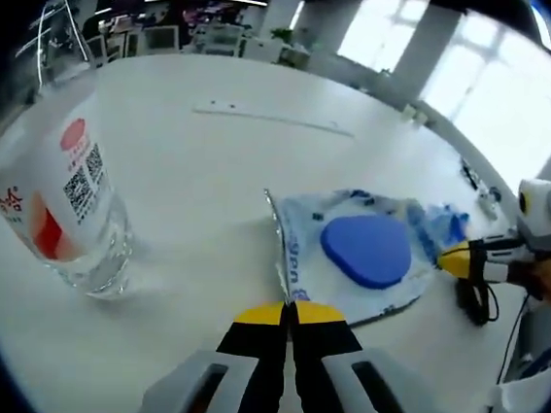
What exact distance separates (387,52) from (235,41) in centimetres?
223.4

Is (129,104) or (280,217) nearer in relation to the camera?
(280,217)

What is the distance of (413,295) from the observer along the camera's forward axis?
144mm

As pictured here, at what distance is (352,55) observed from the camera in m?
2.853

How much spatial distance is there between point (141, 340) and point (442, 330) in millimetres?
268

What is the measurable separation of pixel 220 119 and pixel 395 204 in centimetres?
25.7

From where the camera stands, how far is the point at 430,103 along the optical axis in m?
1.761

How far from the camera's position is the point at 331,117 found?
1.318 ft

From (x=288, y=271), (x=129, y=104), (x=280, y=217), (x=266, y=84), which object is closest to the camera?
(x=288, y=271)

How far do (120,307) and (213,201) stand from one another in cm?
11.3

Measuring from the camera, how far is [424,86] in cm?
176.8

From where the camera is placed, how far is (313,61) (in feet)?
4.871

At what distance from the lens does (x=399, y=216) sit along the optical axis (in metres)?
0.213

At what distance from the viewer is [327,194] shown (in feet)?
0.636

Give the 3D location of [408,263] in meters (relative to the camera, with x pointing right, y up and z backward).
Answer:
(0.130, -0.055, -0.166)

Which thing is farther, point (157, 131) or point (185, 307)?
point (157, 131)

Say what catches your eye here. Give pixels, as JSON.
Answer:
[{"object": "dark cable", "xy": [476, 300]}]

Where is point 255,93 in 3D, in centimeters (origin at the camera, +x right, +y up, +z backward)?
(-4.3, 22.9, -37.4)
